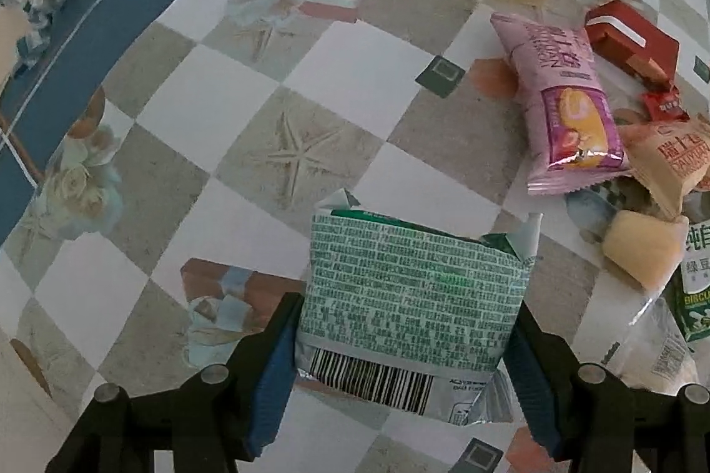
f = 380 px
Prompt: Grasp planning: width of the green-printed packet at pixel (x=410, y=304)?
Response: 0.055 m

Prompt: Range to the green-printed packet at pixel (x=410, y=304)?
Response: 0.095 m

